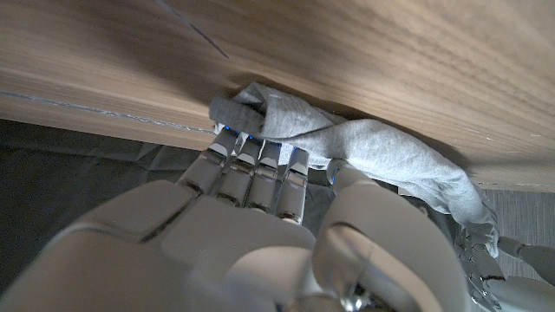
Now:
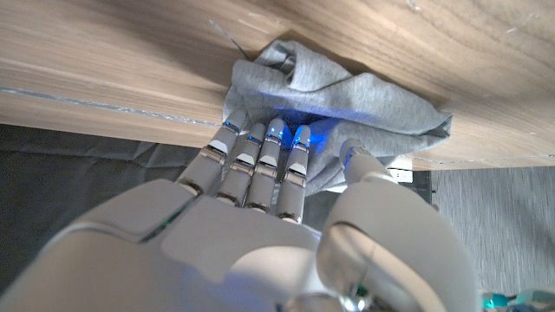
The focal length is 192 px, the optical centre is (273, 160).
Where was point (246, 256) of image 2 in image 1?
moved
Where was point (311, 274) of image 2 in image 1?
moved
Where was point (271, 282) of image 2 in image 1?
moved
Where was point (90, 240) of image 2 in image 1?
on the gripper
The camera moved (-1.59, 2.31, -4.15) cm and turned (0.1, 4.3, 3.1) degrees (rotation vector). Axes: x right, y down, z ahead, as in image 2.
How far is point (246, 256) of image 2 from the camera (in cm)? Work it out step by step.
Same point in image 1: it moved, so can't triangulate
Depth ≈ 5.8 cm
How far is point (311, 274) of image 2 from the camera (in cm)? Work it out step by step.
Same point in image 1: it moved, so can't triangulate
Depth ≈ 5.7 cm
